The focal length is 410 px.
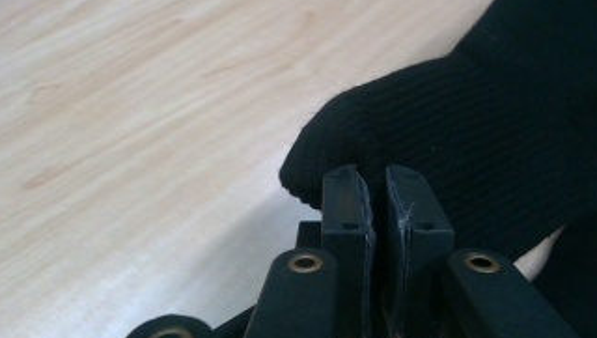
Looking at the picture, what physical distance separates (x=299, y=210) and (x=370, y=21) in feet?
0.555

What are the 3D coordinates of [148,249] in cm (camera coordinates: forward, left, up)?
(20.2, 7.3, -3.9)

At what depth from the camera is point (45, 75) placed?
27.1 cm

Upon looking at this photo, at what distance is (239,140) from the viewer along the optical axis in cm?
24.0

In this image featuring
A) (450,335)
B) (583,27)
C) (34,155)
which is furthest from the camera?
(34,155)

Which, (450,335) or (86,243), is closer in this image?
(450,335)

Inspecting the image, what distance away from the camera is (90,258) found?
0.655 feet

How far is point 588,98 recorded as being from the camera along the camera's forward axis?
5.98 inches

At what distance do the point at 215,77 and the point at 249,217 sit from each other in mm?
107

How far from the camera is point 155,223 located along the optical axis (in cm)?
21.0

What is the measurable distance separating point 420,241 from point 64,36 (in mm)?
303

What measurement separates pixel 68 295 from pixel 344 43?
0.225 meters

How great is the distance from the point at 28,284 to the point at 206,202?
8.6 centimetres

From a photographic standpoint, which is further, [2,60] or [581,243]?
[2,60]

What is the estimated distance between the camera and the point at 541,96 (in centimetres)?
15.0

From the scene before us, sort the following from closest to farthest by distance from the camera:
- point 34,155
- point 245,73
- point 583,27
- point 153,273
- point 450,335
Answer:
point 450,335 → point 583,27 → point 153,273 → point 34,155 → point 245,73

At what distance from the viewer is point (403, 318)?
0.079 m

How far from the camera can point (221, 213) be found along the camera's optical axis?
0.213 meters

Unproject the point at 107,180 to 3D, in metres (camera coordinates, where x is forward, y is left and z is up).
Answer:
(0.225, 0.102, -0.006)

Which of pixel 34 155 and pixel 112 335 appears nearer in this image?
pixel 112 335

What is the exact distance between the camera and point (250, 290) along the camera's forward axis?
0.189m

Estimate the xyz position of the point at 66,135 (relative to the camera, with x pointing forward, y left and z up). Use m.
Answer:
(0.243, 0.132, 0.019)
